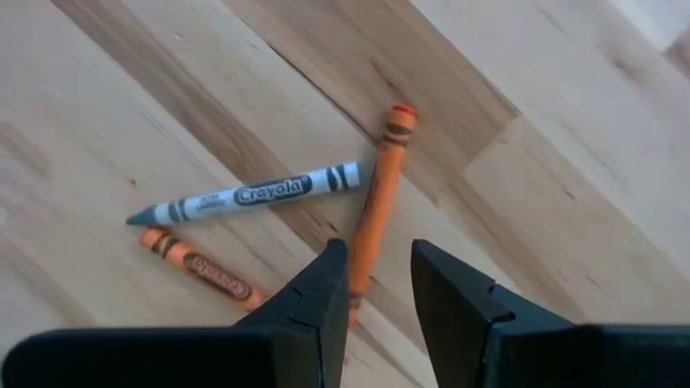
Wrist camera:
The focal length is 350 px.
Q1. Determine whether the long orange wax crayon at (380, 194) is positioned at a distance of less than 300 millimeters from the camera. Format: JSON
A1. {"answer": true}

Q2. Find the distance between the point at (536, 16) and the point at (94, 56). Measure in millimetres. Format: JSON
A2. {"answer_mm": 160}

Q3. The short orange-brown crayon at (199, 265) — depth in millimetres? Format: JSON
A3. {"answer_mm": 132}

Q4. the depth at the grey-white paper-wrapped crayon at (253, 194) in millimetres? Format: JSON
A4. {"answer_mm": 125}

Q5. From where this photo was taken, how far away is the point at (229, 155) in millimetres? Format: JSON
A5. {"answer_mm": 131}

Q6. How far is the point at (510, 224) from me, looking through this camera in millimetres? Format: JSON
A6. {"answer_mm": 127}

